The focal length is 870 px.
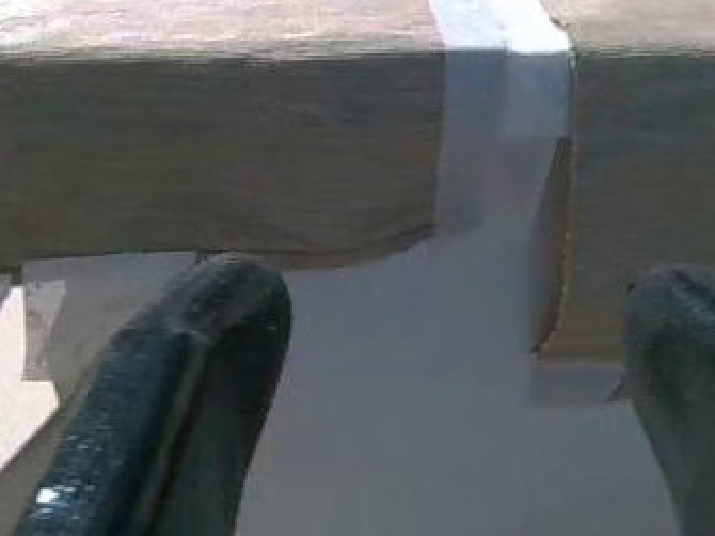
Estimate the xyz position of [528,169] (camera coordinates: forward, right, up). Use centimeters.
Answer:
(33.8, 6.8, 3.9)

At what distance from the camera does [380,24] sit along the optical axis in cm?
31.8

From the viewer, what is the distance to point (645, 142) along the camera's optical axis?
323 mm

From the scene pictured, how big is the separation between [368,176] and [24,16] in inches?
5.49

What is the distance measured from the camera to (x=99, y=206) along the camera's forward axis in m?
0.324

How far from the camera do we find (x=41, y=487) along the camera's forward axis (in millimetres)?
63

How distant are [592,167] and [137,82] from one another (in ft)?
0.561

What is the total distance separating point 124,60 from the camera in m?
0.295

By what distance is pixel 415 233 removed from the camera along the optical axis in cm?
35.3

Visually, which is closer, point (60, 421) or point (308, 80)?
point (60, 421)

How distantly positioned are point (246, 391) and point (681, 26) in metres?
0.288

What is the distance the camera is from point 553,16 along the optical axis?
32.9 cm

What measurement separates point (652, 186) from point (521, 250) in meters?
0.064

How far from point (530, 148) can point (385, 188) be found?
0.190 feet

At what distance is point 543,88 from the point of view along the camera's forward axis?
1.024 feet

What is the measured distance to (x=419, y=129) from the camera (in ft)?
1.039

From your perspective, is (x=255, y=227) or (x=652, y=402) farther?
(x=255, y=227)

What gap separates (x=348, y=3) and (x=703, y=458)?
0.284 m

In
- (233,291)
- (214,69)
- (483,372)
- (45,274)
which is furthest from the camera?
(483,372)

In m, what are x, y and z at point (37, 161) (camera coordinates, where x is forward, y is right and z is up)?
(0.311, -0.114, 0.038)

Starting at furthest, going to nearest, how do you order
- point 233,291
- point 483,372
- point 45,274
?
point 483,372 > point 45,274 > point 233,291

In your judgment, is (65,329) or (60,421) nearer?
(60,421)

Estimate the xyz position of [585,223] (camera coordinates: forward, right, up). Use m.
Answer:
(0.343, 0.092, 0.018)
